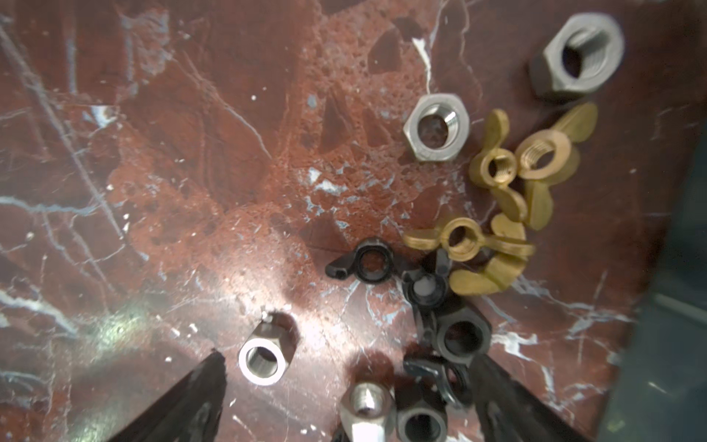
Q: In top-left-origin pixel coordinates, would checking whether the y of the flat silver nut @ <433, 128> is below the y of the dark grey nut @ <577, 53> numerically return true?
A: no
Q: If the image is turned a quarter turn counterclockwise, does the dark grey nut @ <577, 53> end up higher or lower than the flat silver nut @ <433, 128>?
A: higher
Q: Listing them right to left as the camera sees them, which should I name first, the dark grey nut @ <577, 53> or the nuts @ <458, 245>?
A: the dark grey nut
Q: Of the gripper's right or left sides in the wrist camera view, which one has the nuts @ <458, 245>?
A: right
Q: Plotting raw top-origin pixel (x, y) centers on a standard y-up chart, which point sits nearer the chart's bottom, the nuts @ <458, 245> or the flat silver nut @ <433, 128>?
A: the flat silver nut
